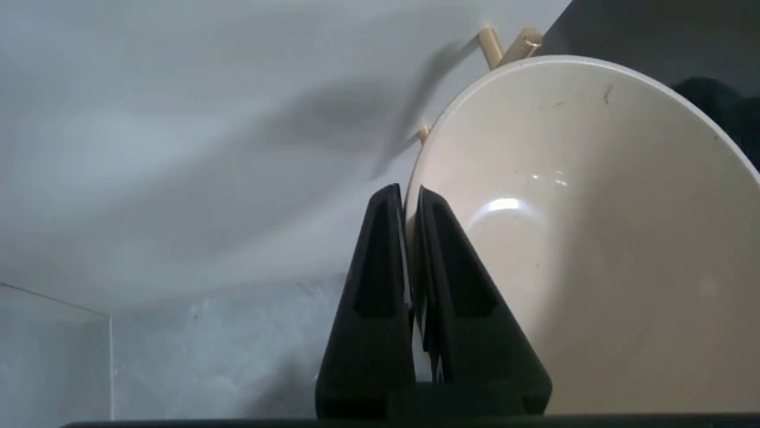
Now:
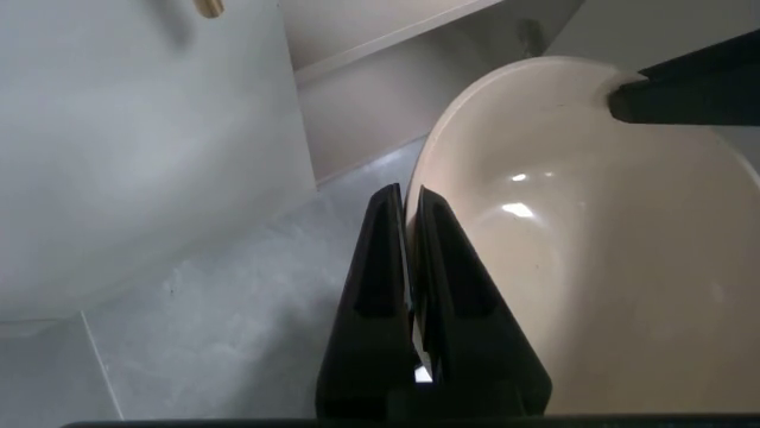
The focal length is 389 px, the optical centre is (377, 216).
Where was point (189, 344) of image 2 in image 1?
[196, 370]
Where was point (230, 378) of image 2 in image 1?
[224, 412]
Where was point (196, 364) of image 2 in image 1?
[197, 391]
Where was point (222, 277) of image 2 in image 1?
[244, 316]
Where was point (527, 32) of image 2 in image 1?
hidden
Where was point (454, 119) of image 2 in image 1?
moved
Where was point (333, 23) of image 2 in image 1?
hidden
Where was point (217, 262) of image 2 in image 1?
[243, 301]
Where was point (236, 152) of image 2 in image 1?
[340, 234]
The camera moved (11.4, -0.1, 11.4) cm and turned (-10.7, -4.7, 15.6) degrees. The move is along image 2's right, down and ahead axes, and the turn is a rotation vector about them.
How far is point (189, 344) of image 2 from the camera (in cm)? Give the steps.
Match in image 1: (196, 370)
Lens distortion: small
With the camera's turn undone = (196, 370) rotated by (10.7, 4.7, -15.6) degrees = (277, 323)
Shift in x = 277 - 189 = 88 px
Pixels from centre = 277 - 377 = -100 px
Depth = (focal length * move right - pixels from centre * move ahead) / shift = (389 * 11.4 - (-100) * 11.4) / 88 = (4434.6 - (-1140)) / 88 = 5574.6 / 88 = 63.3 cm
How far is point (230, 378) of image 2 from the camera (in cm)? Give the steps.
Match in image 1: (224, 412)
Lens distortion: small
With the camera's turn undone = (224, 412) rotated by (10.7, 4.7, -15.6) degrees = (312, 351)
Shift in x = 312 - 230 = 82 px
Pixels from centre = 312 - 377 = -65 px
Depth = (focal length * move right - pixels from centre * move ahead) / shift = (389 * 11.4 - (-65) * 11.4) / 82 = (4434.6 - (-741)) / 82 = 5175.6 / 82 = 63.1 cm
